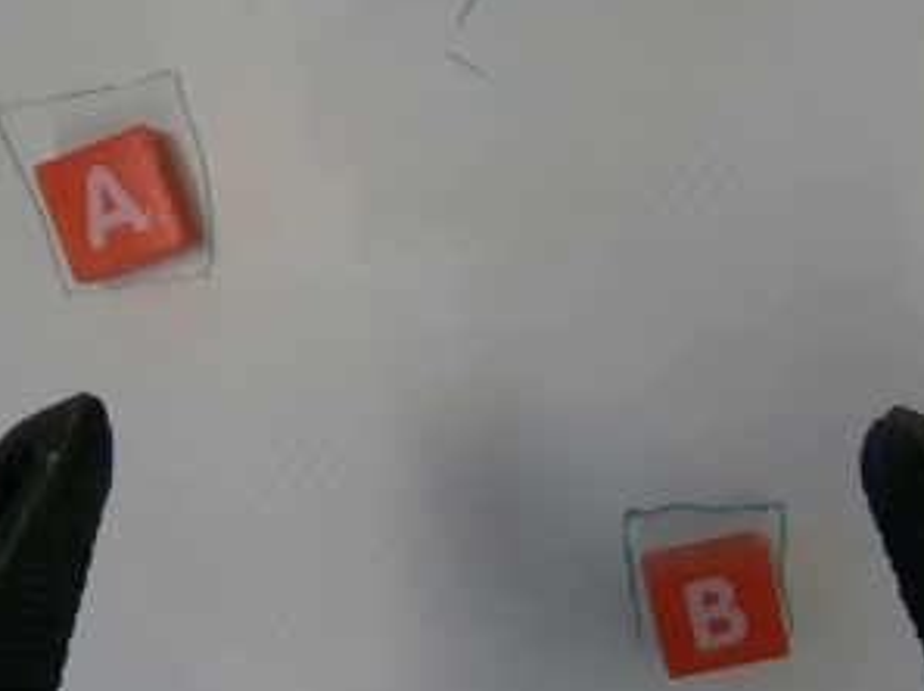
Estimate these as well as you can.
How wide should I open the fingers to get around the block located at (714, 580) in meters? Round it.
0.03 m
